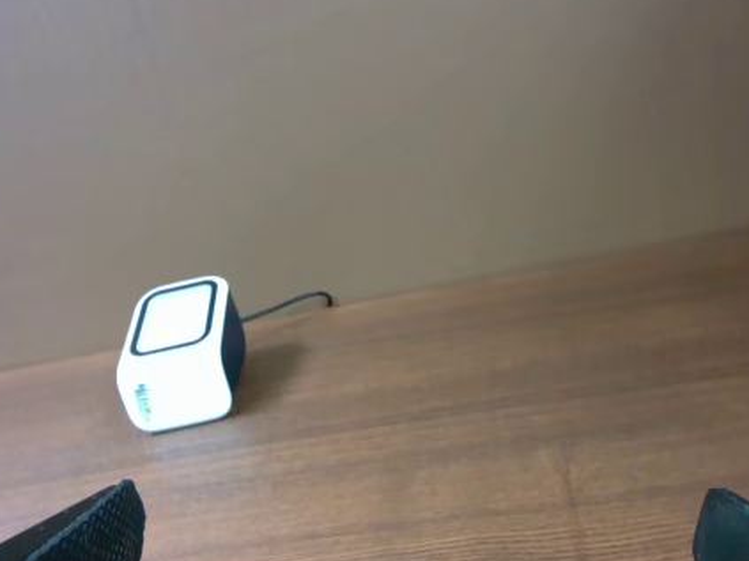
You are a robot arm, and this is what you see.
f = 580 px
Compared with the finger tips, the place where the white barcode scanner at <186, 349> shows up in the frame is higher.
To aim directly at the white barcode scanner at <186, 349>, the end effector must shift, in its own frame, down.
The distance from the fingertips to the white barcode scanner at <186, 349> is 415 millimetres.
